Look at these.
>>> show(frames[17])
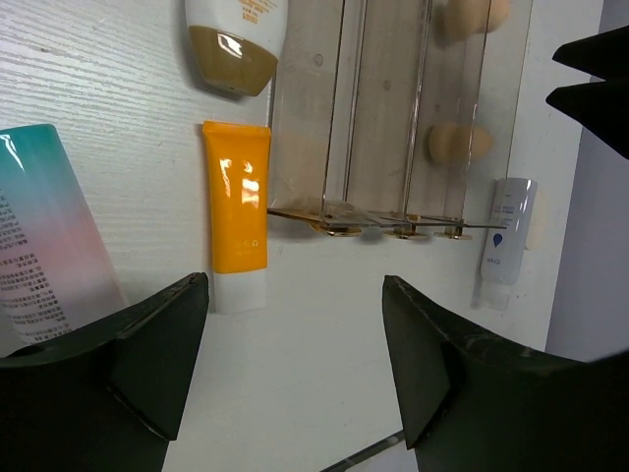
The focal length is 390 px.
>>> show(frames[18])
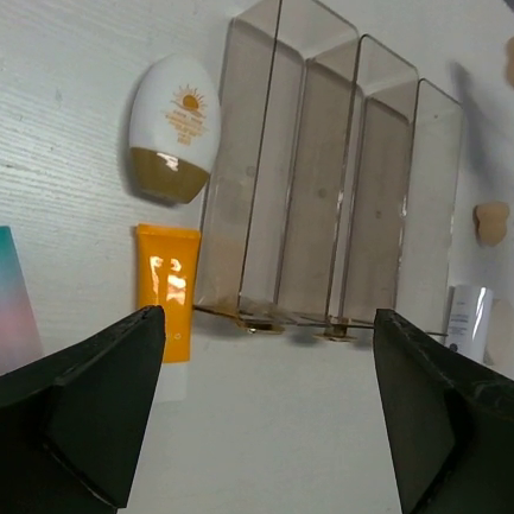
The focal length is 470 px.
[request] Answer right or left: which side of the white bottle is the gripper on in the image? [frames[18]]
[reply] Right.
